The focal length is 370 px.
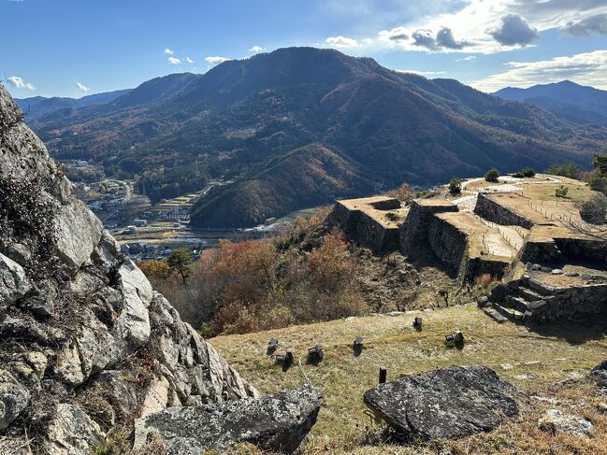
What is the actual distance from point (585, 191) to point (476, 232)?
51.7 ft

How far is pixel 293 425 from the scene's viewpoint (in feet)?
15.6

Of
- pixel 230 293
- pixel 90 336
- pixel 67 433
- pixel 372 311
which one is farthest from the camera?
pixel 230 293

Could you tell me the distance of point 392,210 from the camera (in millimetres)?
36103

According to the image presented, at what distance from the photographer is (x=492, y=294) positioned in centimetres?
1473

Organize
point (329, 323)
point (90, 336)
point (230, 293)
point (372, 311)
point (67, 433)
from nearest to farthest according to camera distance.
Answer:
1. point (67, 433)
2. point (90, 336)
3. point (329, 323)
4. point (372, 311)
5. point (230, 293)

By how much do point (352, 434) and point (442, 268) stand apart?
62.3ft

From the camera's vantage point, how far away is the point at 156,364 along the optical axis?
6028 mm

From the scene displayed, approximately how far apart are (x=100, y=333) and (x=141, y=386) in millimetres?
1001

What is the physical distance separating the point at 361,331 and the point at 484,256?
29.8 feet

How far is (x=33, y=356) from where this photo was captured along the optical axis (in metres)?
4.21

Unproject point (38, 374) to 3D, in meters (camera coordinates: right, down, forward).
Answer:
(-2.99, 1.66, 4.15)

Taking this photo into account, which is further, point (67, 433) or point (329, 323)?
point (329, 323)

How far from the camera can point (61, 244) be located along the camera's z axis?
17.7 ft

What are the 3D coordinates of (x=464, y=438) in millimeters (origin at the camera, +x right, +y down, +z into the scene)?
(2030, 2667, 4646)

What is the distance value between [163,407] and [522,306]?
1285 cm

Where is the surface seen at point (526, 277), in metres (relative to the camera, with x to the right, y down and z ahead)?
(8.80, 1.96, 14.56)

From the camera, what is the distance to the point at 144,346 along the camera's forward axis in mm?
6040

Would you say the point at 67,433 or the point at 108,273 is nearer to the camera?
the point at 67,433

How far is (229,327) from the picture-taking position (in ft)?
71.2

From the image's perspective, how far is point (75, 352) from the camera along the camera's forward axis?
15.7ft

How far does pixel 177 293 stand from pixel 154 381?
1050 inches

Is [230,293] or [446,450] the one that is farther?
[230,293]
